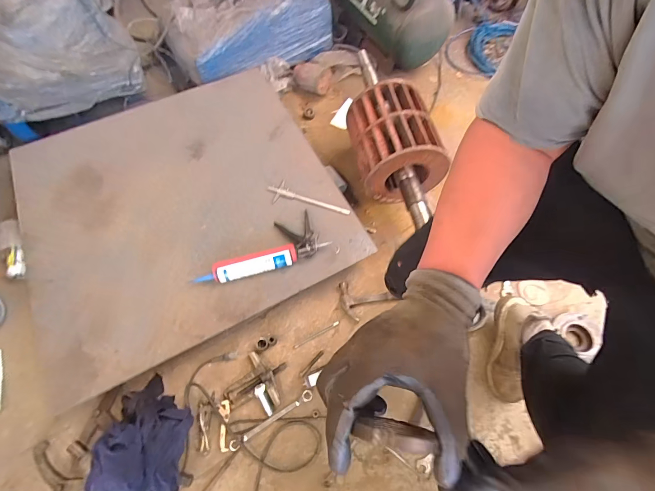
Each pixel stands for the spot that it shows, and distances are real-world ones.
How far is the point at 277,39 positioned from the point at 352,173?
2.156 feet

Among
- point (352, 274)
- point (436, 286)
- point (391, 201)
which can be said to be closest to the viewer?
point (436, 286)

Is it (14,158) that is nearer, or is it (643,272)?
(643,272)

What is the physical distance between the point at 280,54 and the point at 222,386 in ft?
4.36

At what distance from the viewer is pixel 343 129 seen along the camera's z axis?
4.455ft

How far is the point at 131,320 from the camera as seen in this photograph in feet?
3.03

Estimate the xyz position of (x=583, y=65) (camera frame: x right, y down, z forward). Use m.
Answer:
(0.190, -0.133, 0.237)

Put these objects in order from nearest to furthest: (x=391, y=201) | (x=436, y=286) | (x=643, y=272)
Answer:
(x=436, y=286)
(x=643, y=272)
(x=391, y=201)

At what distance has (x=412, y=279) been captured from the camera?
0.32 meters

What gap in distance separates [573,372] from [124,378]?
1.05 m

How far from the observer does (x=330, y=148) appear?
4.443 ft

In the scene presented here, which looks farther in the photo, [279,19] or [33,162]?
[279,19]

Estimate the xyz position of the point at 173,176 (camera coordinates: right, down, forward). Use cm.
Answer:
(-54.2, -24.4, 112.7)

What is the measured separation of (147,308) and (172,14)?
45.87 inches

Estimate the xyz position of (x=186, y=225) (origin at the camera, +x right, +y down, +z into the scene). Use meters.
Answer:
(-0.455, -0.063, 1.031)

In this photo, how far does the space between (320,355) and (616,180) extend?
83.2cm

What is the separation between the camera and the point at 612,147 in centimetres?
26.8

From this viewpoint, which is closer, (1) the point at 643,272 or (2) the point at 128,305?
(1) the point at 643,272

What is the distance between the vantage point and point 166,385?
92.9 centimetres

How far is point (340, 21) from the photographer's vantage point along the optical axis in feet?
5.25

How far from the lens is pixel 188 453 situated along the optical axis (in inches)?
33.69

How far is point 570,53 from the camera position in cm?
24.0

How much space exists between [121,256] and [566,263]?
1.14 metres
